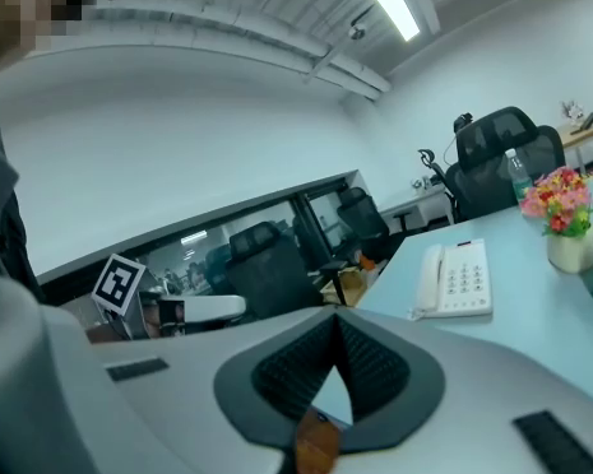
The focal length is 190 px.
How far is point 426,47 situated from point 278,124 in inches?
100.06

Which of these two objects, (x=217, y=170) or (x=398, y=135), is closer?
(x=217, y=170)

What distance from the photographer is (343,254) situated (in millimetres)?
2304

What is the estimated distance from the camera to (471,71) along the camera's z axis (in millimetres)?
1289

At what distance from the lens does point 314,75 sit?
1539 millimetres

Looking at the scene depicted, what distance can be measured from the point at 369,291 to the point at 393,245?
1.236m

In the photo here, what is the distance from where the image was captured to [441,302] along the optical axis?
1.064 ft

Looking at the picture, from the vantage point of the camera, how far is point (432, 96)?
1821mm

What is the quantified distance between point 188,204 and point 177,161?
1.153ft

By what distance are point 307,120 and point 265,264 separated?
74.68 inches

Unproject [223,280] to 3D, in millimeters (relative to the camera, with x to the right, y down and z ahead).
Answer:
(-608, 370, 1626)

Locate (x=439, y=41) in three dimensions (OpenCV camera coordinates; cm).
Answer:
(190.0, -278.2, 139.0)

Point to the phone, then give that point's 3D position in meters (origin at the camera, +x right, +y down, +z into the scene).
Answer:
[455, 278], at (0.340, 0.105, 0.333)

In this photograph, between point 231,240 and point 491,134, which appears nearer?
point 491,134

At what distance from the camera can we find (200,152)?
1.436 meters

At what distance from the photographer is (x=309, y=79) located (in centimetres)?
159.9

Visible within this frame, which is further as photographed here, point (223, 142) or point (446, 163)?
point (446, 163)

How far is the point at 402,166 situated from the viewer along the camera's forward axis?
2.531 meters
